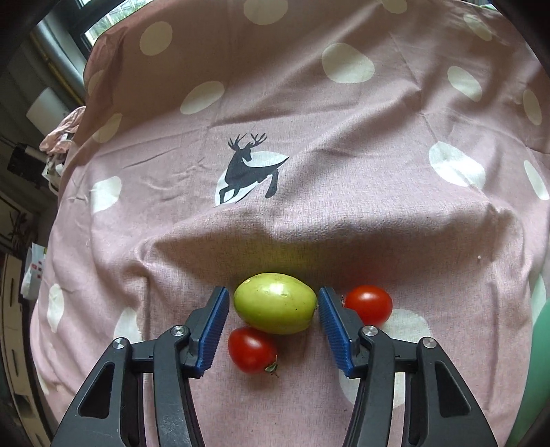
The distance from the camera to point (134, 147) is 0.225 m.
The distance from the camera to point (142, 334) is 0.105 m.
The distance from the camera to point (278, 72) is 0.199 m.
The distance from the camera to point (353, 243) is 0.109 m.
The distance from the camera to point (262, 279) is 0.109 m.
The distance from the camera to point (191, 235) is 0.123 m.
